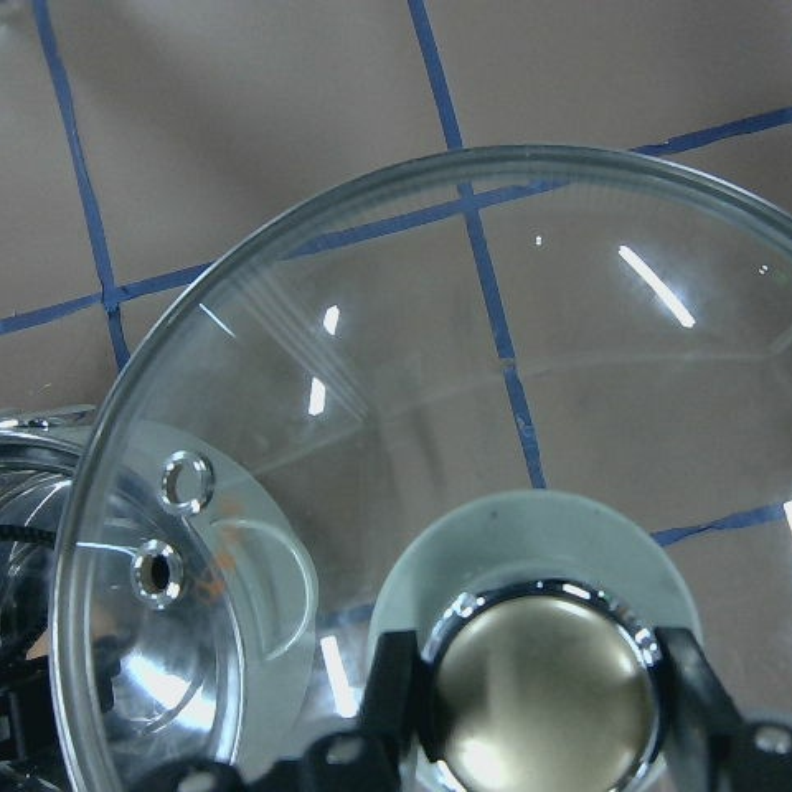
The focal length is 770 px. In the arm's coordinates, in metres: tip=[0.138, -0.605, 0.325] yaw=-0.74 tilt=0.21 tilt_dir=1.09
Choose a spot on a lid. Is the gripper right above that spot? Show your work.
Lid: at (603, 325)
Going straight down, the gripper lands at: (533, 672)
Gap right in the picture ≈ 0.050 m
Gap up in the picture ≈ 0.127 m
Picture right, in the arm's axes = (cos(yaw), sin(yaw)) = (cos(-0.74), sin(-0.74)) = (0.738, -0.674)
Picture up, in the arm's axes = (-sin(yaw), cos(yaw)) = (0.674, 0.738)
Move = gap right × picture right + gap up × picture up = 0.050 × (0.738, -0.674) + 0.127 × (0.674, 0.738) = (0.122, 0.060) m
Target = tip + move = (0.138, -0.605) + (0.122, 0.060) = (0.260, -0.545) m
Distance to move = √(0.122² + 0.060²) = 0.136 m
Lined up (within 0.02 m)? 0.136 ≥ 0.02, so no
